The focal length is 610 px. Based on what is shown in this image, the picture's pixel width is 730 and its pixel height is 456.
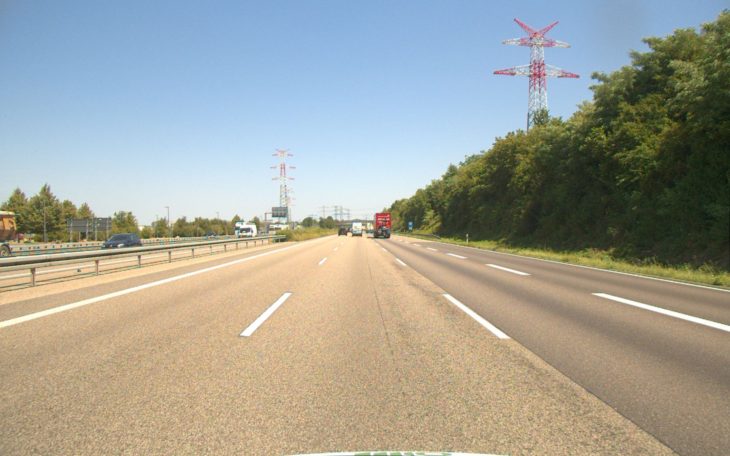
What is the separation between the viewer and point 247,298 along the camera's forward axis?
537 inches

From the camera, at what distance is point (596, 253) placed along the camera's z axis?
32.5 meters

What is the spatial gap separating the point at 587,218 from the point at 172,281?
93.8ft

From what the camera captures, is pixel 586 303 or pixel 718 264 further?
pixel 718 264

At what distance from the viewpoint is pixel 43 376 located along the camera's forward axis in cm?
650

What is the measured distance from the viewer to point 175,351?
7.87 m

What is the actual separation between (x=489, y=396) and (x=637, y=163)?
98.6ft

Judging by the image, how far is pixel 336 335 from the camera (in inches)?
358

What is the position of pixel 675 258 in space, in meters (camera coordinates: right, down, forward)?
(12.61, 1.37, 25.44)

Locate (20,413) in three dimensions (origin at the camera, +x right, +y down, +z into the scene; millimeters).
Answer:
(-2960, 1521, 5179)

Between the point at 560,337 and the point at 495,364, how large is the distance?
221 centimetres

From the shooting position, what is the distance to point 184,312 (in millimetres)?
11430

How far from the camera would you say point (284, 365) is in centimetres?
710

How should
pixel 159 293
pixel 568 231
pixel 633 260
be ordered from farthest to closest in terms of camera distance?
pixel 568 231 > pixel 633 260 > pixel 159 293

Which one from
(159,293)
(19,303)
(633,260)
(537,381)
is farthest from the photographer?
(633,260)

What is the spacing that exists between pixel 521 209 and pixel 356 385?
160ft

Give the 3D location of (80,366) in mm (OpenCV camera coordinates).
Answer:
(-3313, 1547, 7000)

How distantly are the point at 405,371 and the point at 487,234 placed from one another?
199ft

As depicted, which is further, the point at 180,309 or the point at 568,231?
the point at 568,231

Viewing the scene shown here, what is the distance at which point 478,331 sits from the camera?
951 cm

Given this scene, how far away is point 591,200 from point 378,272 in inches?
861

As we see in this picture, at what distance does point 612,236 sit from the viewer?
34.9 meters
